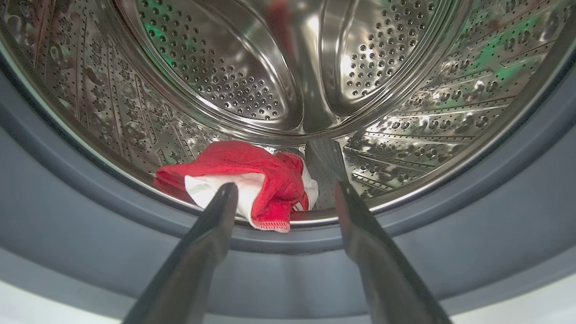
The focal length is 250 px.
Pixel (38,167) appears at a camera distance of 14 centimetres.
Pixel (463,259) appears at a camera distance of 14 centimetres.
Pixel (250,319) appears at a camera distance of 16 centimetres.
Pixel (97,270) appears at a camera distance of 14 centimetres.
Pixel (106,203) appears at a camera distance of 17 centimetres.
